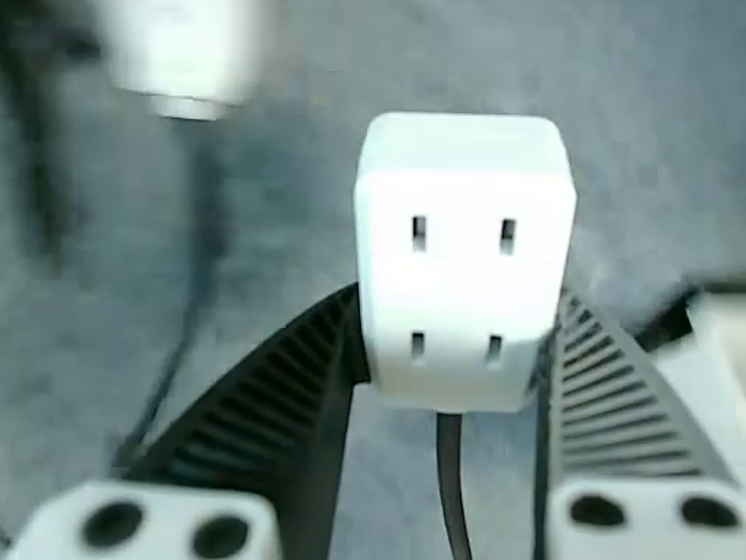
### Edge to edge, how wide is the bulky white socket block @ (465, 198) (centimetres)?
3 centimetres

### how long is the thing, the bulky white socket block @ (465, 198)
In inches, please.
2 inches

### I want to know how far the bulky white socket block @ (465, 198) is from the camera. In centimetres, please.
10 centimetres

